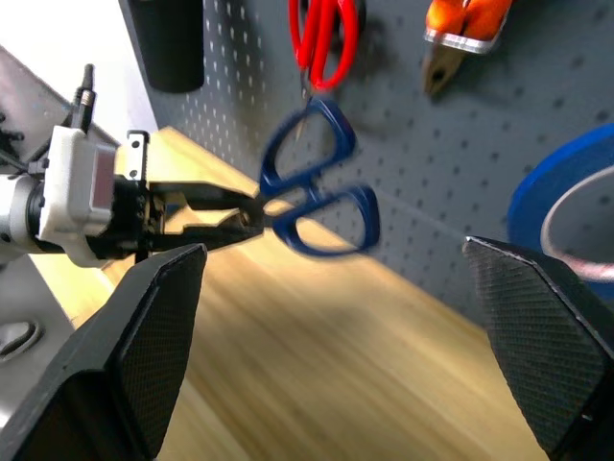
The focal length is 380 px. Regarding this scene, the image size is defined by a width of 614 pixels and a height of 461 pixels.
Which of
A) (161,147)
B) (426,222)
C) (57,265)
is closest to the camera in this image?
(426,222)

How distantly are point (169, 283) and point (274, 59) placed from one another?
1.248ft

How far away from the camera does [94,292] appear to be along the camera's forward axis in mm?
433

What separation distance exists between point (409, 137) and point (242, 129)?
278mm

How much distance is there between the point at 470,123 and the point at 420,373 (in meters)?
0.227

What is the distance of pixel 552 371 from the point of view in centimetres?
6.9

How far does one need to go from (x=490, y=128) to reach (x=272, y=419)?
0.298m

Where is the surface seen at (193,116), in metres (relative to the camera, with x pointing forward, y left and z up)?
(0.641, 0.182, 0.190)

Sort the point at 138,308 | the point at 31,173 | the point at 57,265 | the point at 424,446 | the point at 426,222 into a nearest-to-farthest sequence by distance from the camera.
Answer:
the point at 138,308
the point at 31,173
the point at 424,446
the point at 426,222
the point at 57,265

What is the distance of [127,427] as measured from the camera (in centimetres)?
6.3

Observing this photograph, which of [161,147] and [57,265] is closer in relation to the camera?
[57,265]

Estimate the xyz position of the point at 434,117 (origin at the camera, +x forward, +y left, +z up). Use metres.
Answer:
(0.305, -0.109, 0.090)

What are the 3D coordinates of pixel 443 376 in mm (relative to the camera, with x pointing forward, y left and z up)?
(347, -134, -139)

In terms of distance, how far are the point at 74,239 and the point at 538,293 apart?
0.221 meters

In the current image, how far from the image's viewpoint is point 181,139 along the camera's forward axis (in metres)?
0.645

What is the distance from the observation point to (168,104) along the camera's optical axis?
0.686 meters

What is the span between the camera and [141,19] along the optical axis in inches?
14.40

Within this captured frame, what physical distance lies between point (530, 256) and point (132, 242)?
229 millimetres

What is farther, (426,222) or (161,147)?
(161,147)

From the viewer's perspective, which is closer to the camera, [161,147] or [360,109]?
[360,109]

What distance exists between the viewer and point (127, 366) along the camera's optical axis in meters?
0.061

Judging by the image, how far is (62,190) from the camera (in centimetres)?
17.8

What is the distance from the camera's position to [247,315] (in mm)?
406
